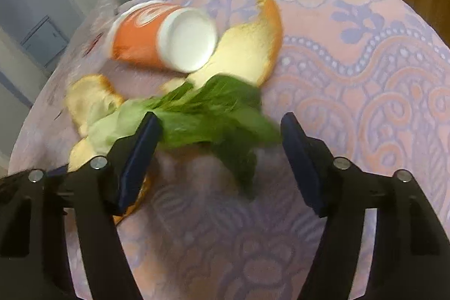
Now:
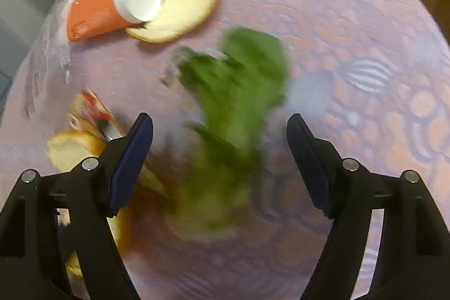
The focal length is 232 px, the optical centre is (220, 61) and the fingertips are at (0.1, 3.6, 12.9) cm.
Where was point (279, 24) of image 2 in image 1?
[326, 127]
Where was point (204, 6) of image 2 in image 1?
[256, 72]
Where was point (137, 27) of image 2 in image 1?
[177, 76]
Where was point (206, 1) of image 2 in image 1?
[259, 67]
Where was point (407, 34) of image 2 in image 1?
out of view
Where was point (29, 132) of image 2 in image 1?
[53, 121]
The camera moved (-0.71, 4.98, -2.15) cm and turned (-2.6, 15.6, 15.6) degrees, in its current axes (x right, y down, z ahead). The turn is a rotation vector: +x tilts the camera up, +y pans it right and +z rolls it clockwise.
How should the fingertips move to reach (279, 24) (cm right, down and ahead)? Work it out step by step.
Match in image 1: (326, 127)
Lens distortion: significant, but it mostly cancels in the depth
With the camera's turn undone = (326, 127) rotated by (2.6, -15.6, -15.6) degrees = (267, 91)
Parallax in y = 91 − 24 = 67 px
Pixels from centre = 91 − 61 = 30 px
Depth = (focal length × move down − pixels from centre × move ahead) ÷ parallax = (232 × 4.98 − 30 × (-2.15)) ÷ 67 = (1155.36 − (-64.5)) ÷ 67 = 1219.86 ÷ 67 = 18.2 cm
Right of the camera = (x − centre x) × depth ÷ focal length = (279 − 220) × 18.2 ÷ 232 = 4.6 cm
Down from the camera = (y − centre y) × depth ÷ focal length = (24 − 61) × 18.2 ÷ 232 = -2.9 cm
Offset = (right, down, depth) − fingertips = (4.6, -2.9, 18.2) − (0.1, 3.6, 12.9) = (4.5, -6.5, 5.3) cm
If I closed now, would that point be between the fingertips? no
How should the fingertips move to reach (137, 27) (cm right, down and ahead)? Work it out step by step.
Match in image 1: (177, 76)
Lens distortion: small
With the camera's turn undone = (177, 76) rotated by (2.6, -15.6, -15.6) degrees = (112, 87)
Parallax in y = 87 − 27 = 60 px
Pixels from centre = 87 − 61 = 26 px
Depth = (focal length × move down − pixels from centre × move ahead) ÷ parallax = (232 × 4.98 − 26 × (-2.15)) ÷ 60 = (1155.36 − (-55.9)) ÷ 60 = 1211.26 ÷ 60 = 20.2 cm
Right of the camera ≈ -7.7 cm
Down from the camera ≈ -3.1 cm
Offset = (right, down, depth) − fingertips = (-7.7, -3.1, 20.2) − (0.1, 3.6, 12.9) = (-7.8, -6.7, 7.3) cm
If I closed now, would that point be between the fingertips? no
